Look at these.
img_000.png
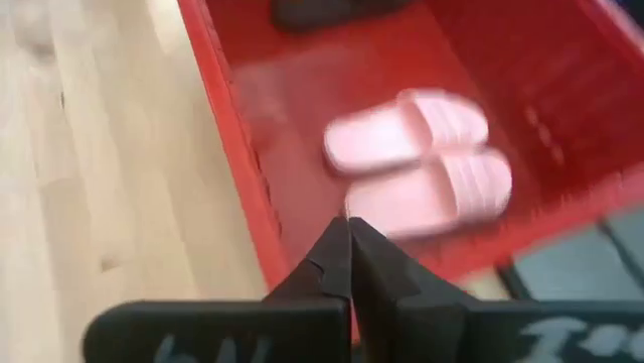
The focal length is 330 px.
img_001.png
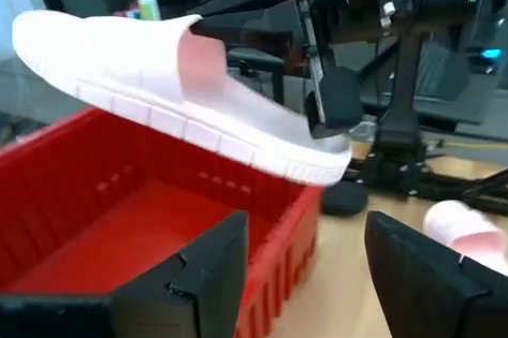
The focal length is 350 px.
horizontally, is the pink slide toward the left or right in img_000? Right.
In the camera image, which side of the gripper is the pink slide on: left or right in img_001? Left.
